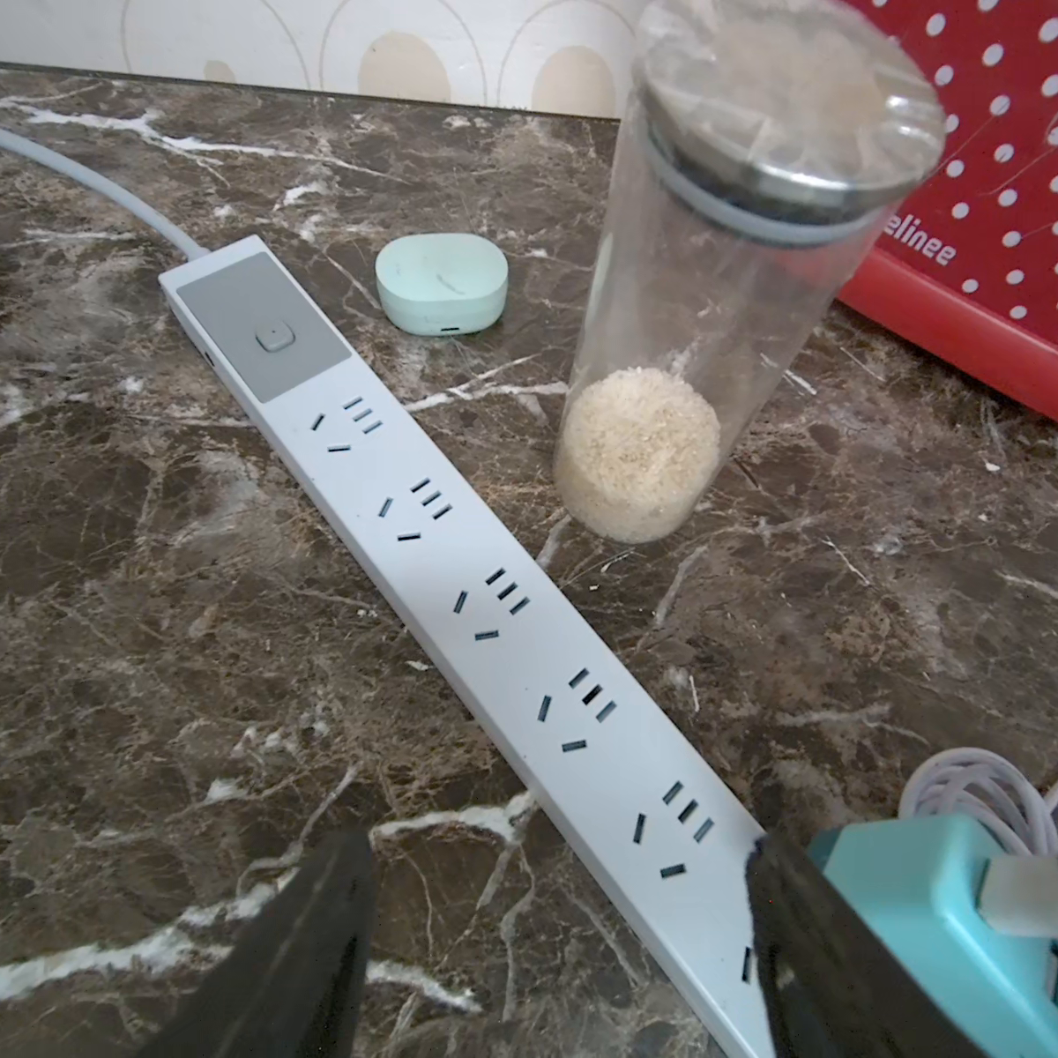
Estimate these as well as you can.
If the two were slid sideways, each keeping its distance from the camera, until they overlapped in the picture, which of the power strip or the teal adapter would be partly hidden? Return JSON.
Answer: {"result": "the power strip"}
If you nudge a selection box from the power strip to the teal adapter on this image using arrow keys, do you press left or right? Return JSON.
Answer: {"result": "right"}
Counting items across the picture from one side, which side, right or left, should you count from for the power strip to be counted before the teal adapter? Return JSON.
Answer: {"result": "left"}
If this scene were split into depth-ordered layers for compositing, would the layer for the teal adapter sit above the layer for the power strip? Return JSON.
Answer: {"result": "yes"}
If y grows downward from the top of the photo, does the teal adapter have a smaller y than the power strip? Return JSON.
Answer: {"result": "no"}
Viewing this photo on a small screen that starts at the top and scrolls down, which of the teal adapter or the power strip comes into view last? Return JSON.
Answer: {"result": "the teal adapter"}
